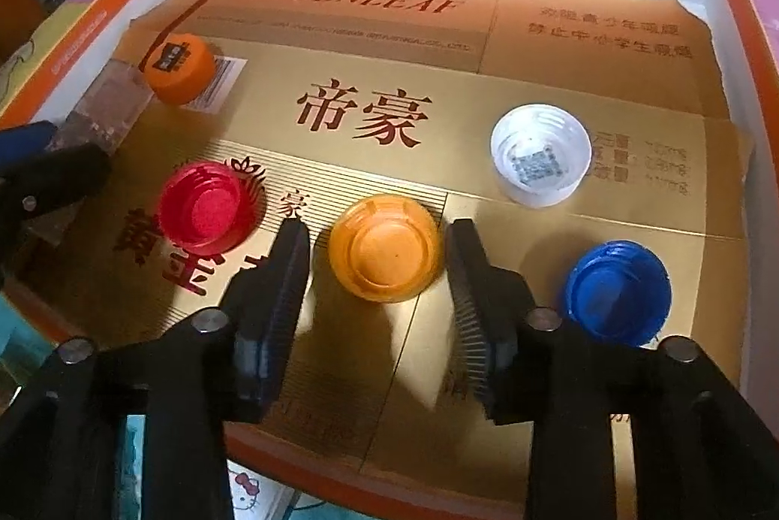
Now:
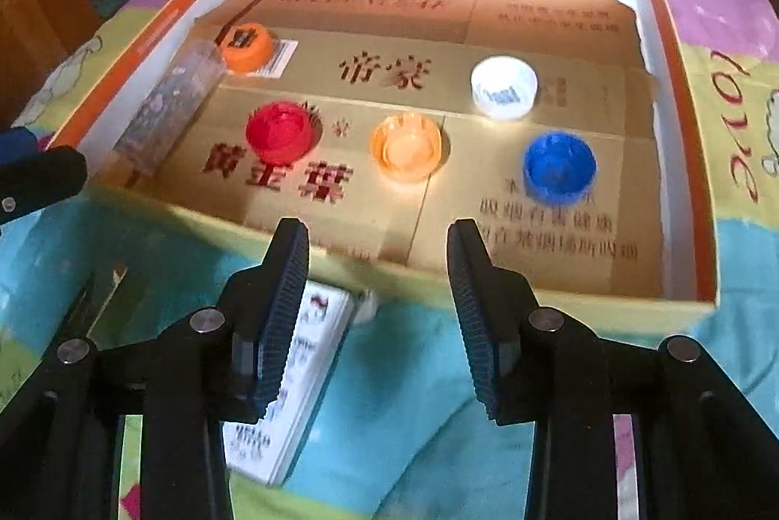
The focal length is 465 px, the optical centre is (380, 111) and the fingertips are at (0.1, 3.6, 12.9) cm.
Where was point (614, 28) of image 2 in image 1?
[685, 52]
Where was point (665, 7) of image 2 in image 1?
[757, 25]
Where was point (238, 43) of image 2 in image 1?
[165, 64]
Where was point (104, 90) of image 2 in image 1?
[15, 116]
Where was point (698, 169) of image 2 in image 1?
out of view
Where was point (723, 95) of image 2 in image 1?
out of view
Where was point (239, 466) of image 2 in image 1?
out of view
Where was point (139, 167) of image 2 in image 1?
[42, 234]
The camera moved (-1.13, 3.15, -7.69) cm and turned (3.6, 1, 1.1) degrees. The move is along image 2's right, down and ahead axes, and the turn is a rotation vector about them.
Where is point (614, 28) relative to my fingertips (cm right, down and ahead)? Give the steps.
Same point in image 1: (685, 52)
Lens distortion: too large to triangulate
Depth: about 24.5 cm
Right of the camera: about 13.7 cm
Down from the camera: about -4.8 cm
Offset = (right, down, depth) - fingertips = (13.7, -4.8, 24.5) - (0.1, 3.6, 12.9) = (13.6, -8.4, 11.6) cm
Would the fingertips close on that exact spot? no
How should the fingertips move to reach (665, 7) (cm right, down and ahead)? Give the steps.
Same point in image 1: (757, 25)
Lens distortion: too large to triangulate
Depth: about 21.2 cm
Right of the camera: about 15.3 cm
Down from the camera: about -5.6 cm
Offset = (right, down, depth) - fingertips = (15.3, -5.6, 21.2) - (0.1, 3.6, 12.9) = (15.2, -9.2, 8.3) cm
Would the fingertips close on that exact spot? no
